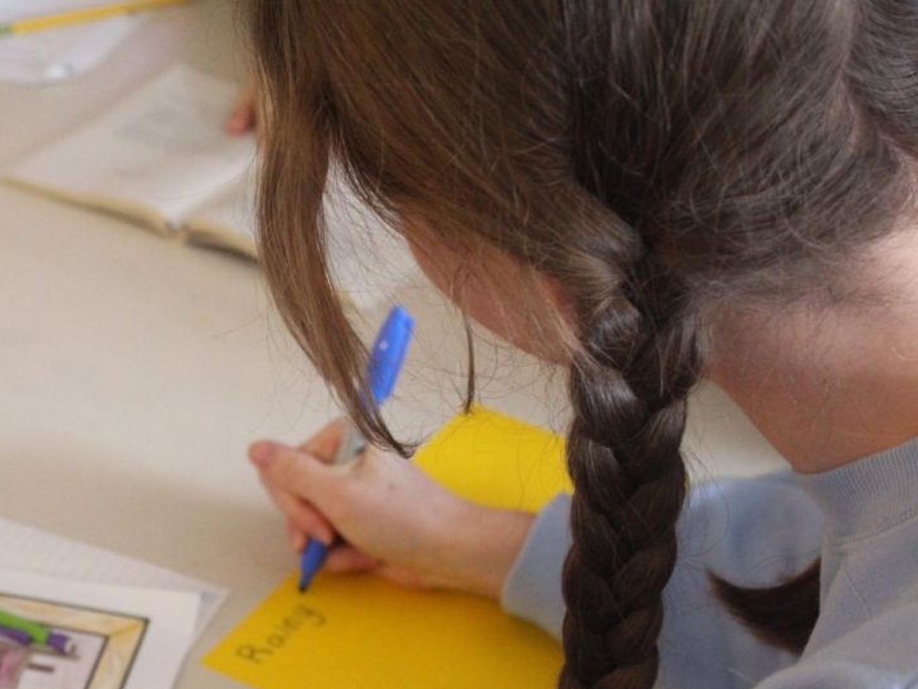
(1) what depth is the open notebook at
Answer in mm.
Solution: That's 1240 millimeters.
